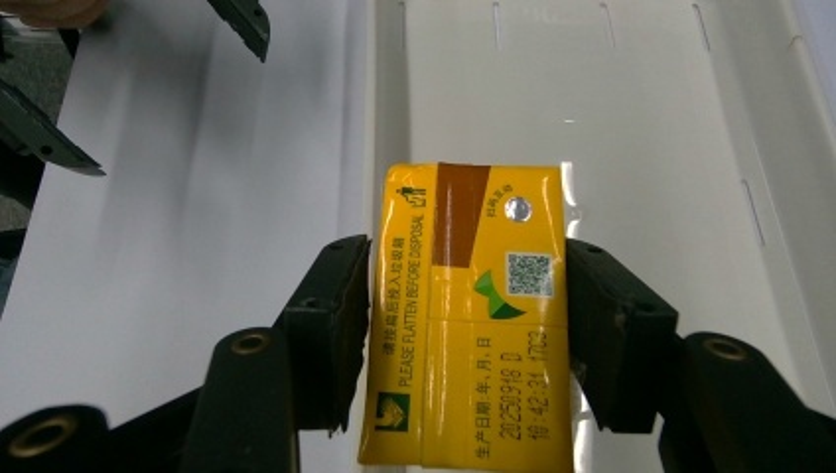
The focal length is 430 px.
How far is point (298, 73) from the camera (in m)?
0.24
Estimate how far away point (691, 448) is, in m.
0.06
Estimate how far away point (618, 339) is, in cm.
6.9
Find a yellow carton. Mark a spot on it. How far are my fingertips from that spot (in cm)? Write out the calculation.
Where the fingertips would meet: pixel (451, 261), depth ≈ 11.2 cm
Yellow carton: pixel (468, 395), depth ≈ 7.0 cm
Forward = object depth - fingertip depth = 7.0 - 11.2 = -4.2 cm
Right of the fingertips ≈ 0.0 cm
Down from the fingertips ≈ 2.0 cm
Total distance = sqrt(forward^2 + right^2 + down^2) = sqrt((-4.2)^2 + 0.0^2 + 2.0^2) = 4.7 cm
